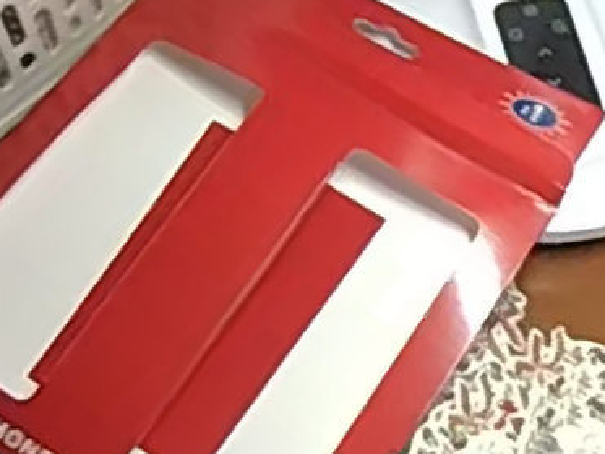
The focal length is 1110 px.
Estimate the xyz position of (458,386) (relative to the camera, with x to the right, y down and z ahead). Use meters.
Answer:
(0.056, 0.058, 0.397)

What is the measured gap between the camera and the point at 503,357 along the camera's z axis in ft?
1.345

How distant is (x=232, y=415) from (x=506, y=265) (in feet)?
0.371

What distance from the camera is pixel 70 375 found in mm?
396

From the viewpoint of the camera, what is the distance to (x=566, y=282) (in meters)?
0.437

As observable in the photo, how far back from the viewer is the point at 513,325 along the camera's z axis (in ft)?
1.383

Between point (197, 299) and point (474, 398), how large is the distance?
10.6cm

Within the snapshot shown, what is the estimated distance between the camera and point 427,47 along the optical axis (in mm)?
460

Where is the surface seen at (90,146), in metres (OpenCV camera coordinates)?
(-0.081, -0.030, 0.439)

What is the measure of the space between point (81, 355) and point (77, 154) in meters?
0.083

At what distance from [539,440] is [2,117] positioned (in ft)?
0.817

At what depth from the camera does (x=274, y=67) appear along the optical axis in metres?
0.450

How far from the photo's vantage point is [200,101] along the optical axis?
1.469 feet

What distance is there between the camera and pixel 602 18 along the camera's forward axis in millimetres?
461

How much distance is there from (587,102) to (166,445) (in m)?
0.210

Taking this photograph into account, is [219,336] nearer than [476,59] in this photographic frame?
Yes

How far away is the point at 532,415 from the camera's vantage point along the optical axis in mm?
391

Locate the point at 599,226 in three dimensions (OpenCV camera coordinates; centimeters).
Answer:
(11.6, 0.0, 42.5)

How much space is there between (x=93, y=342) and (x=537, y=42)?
21.4cm
